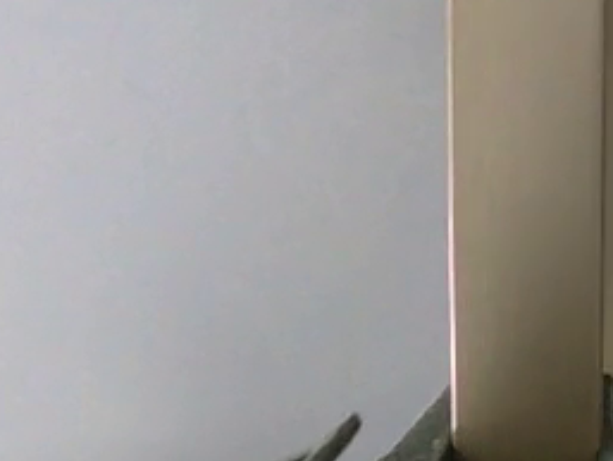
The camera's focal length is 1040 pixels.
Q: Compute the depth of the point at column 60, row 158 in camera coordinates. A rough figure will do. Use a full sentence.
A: The point at column 60, row 158 is at a depth of 80 cm.
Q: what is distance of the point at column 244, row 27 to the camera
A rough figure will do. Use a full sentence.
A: The distance between the lens and the point at column 244, row 27 is 77 cm.
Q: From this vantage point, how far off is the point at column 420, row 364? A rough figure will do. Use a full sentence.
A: In this image, the depth of the point at column 420, row 364 is roughly 86 cm.
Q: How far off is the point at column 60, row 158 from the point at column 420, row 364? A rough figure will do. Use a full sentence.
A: In the real scene, the point at column 420, row 364 and the point at column 60, row 158 are separated by 31 cm, point to point.
